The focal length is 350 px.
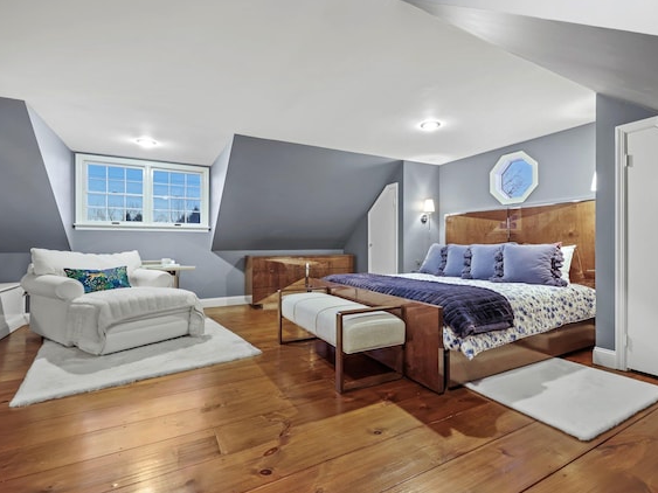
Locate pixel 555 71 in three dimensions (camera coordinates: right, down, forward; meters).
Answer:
(1.48, -1.13, 2.19)

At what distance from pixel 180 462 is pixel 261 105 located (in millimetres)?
2735

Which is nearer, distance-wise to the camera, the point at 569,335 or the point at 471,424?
the point at 471,424

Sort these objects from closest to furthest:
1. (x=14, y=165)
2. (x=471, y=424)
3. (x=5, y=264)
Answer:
(x=471, y=424) < (x=14, y=165) < (x=5, y=264)

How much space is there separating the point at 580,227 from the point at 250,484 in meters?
3.67

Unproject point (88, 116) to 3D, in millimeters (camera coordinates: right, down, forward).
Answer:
(-2290, -1247, 3441)

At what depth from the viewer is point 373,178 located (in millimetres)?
5303

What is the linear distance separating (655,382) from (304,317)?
2553mm

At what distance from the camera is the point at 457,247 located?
3.99 m

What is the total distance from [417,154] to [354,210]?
1484 mm

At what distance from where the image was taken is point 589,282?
128 inches

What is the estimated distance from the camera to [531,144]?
156 inches

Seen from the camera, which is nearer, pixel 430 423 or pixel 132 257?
pixel 430 423

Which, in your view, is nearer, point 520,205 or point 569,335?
point 569,335

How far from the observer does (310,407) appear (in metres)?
2.08

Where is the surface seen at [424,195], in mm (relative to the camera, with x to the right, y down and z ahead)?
(1464, -771, 5212)

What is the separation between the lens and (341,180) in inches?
203

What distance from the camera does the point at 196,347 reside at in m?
3.23

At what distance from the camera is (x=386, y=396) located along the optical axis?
7.22 feet

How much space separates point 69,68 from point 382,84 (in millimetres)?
2252

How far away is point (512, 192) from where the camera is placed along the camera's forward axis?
421 cm

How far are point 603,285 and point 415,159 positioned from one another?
9.73 feet

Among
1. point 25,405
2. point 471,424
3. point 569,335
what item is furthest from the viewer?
point 569,335
